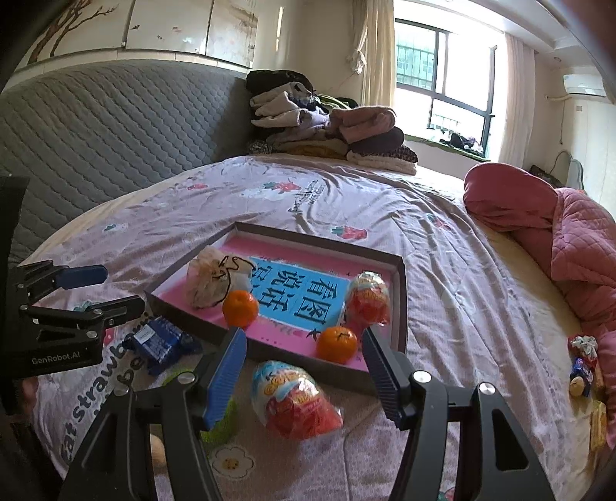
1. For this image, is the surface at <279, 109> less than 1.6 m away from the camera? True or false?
true
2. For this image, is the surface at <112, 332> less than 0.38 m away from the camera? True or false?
true
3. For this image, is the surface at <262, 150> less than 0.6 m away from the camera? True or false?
false
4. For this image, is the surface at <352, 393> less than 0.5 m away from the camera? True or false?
true
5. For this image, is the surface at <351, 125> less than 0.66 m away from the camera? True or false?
false
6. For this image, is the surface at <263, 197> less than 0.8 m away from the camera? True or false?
true
